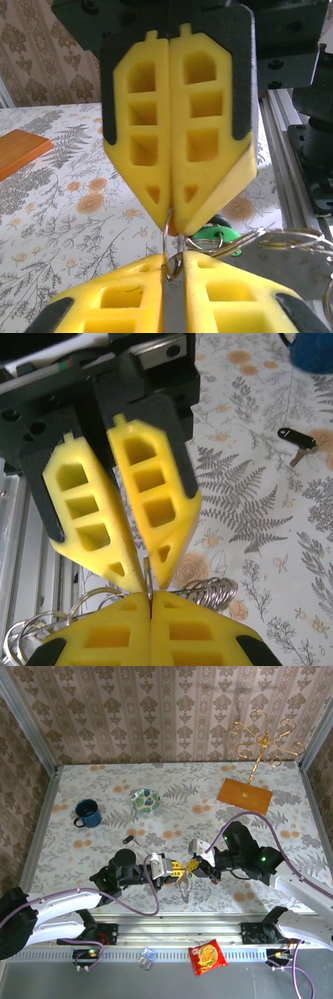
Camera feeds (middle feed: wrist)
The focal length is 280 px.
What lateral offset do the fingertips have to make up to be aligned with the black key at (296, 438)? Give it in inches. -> I'd say 7.7 inches right.
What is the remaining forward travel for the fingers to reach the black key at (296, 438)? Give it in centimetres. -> 28.5 centimetres from the fingertips.
